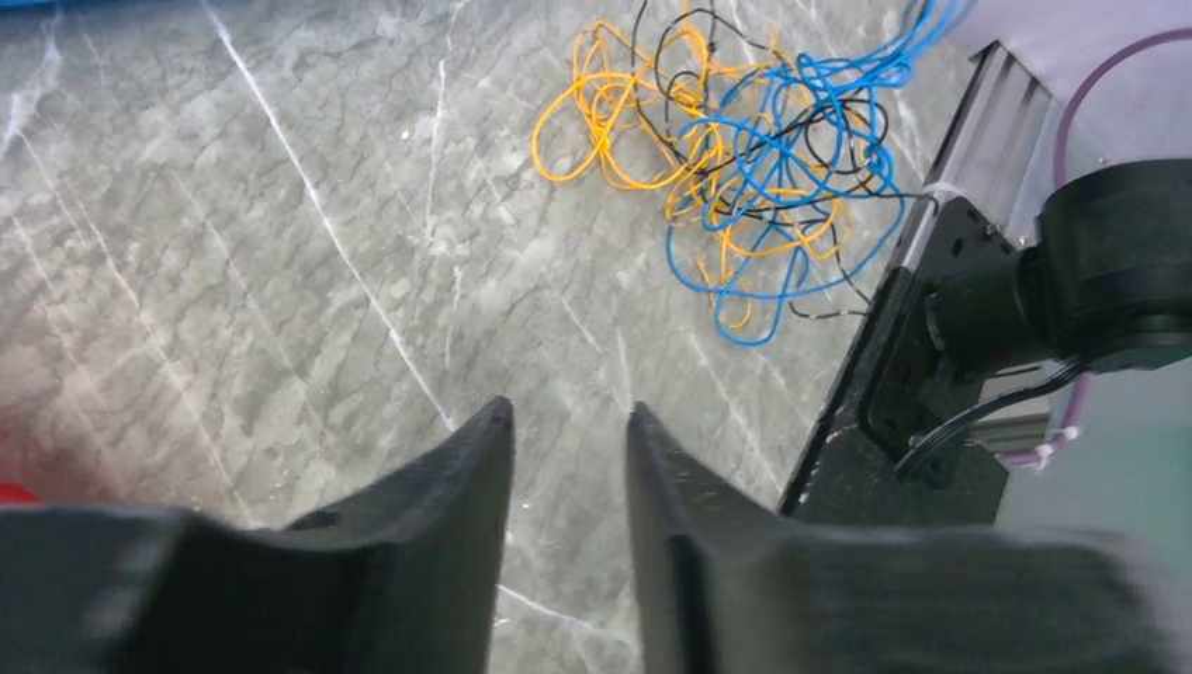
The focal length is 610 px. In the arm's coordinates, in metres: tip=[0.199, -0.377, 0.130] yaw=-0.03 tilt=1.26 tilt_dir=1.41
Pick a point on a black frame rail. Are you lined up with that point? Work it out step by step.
Black frame rail: pixel (896, 318)
Where the gripper would land if lowered straight down: (472, 469)
Offset right in the image ≈ 0.246 m
Offset up in the image ≈ 0.105 m
Image right, in the arm's axes = (cos(yaw), sin(yaw)) = (cos(-0.03), sin(-0.03)) = (1.000, -0.030)
Image up, in the arm's axes = (-sin(yaw), cos(yaw)) = (0.030, 1.000)
Move = offset right × image right + offset up × image up = 0.246 × (1.000, -0.030) + 0.105 × (0.030, 1.000) = (0.249, 0.098) m
Target = tip + move = (0.199, -0.377) + (0.249, 0.098) = (0.448, -0.279) m
Length of the move = √(0.249² + 0.098²) = 0.268 m
Lined up (within 0.02 m)? 0.268 ≥ 0.02, so no
